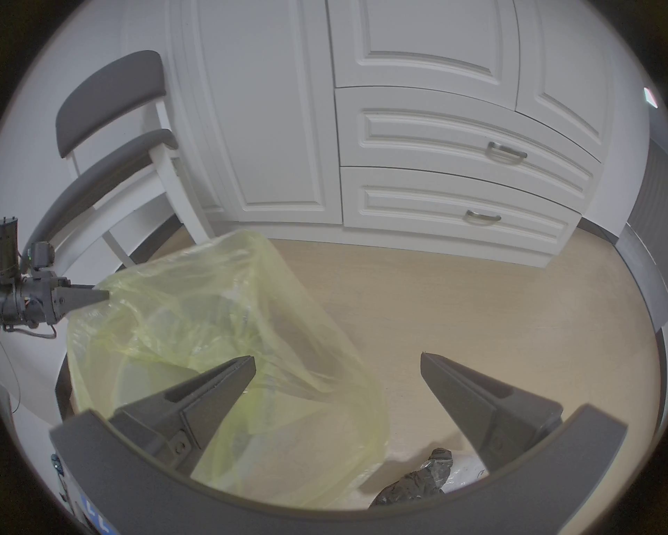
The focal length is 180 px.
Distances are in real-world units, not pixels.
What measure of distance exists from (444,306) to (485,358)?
16.1cm

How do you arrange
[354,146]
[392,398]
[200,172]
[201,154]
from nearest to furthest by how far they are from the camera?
[392,398]
[354,146]
[201,154]
[200,172]

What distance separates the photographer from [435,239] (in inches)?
19.97

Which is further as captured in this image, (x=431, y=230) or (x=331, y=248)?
(x=331, y=248)

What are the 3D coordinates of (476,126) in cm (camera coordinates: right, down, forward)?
(30.3, -30.0, 25.8)

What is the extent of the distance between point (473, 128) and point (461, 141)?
0.137ft

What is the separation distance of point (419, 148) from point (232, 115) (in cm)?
47.7

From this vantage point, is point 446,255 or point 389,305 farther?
point 446,255

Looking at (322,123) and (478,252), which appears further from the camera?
(478,252)

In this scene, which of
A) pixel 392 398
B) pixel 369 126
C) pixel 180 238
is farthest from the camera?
pixel 180 238

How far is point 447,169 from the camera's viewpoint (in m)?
0.348

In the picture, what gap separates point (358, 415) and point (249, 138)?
686mm

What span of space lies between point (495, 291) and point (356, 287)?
0.423 meters

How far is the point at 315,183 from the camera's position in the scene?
46.1 centimetres

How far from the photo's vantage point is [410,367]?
32.7 centimetres

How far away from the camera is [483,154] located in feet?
0.960

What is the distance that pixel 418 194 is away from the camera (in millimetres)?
417

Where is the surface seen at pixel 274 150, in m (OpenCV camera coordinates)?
(-0.156, -0.307, 0.411)

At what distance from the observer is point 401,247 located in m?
0.563

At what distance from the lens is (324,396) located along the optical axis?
286 millimetres

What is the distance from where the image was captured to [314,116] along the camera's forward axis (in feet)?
1.094

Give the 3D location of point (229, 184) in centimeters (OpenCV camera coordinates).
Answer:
(-34.3, -27.3, 51.2)

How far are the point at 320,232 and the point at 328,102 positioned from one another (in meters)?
0.377
